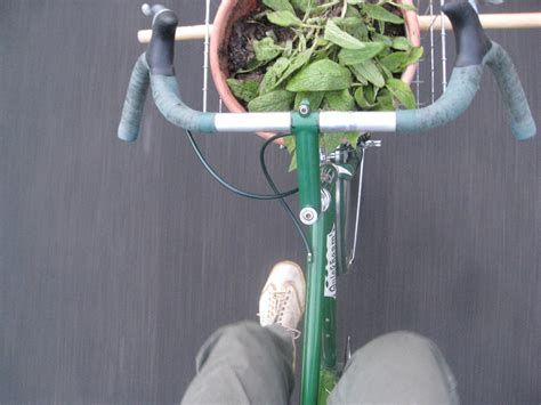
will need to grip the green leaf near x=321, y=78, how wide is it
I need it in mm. approx. 37 mm
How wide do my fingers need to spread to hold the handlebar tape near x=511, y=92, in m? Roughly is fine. approx. 0.03 m
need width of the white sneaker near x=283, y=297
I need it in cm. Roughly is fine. approx. 9 cm
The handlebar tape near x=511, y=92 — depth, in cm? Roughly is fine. approx. 89 cm
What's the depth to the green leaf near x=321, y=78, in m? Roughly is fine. approx. 0.89 m
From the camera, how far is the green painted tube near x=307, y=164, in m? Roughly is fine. approx. 0.87 m
